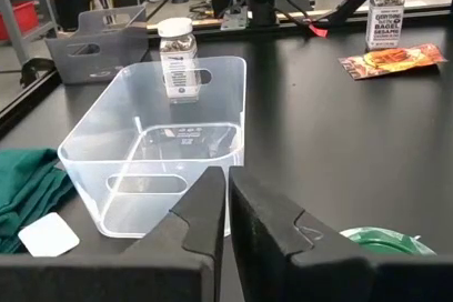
> If x-coordinates increased from the right edge toward the left edge, would the white lid near (173,27) have a lower x-coordinate than the green lid near (383,241)?
no
> Coming at the white lid near (173,27) from the side opposite the green lid near (383,241): is that the left or right in the camera image?
left
> Sweeping upward from the bottom border of the picture, would the white lid near (173,27) be reached after the green lid near (383,241)?
yes
> Under the convention that brightness falls off with distance from the lens in a depth image, which object shows up more brightly, the white lid near (173,27) or the green lid near (383,241)?
the green lid
> If y coordinates were measured upward from the bottom edge of the photo, which of the white lid near (173,27) or the green lid near (383,241) would have the smaller y?
the green lid
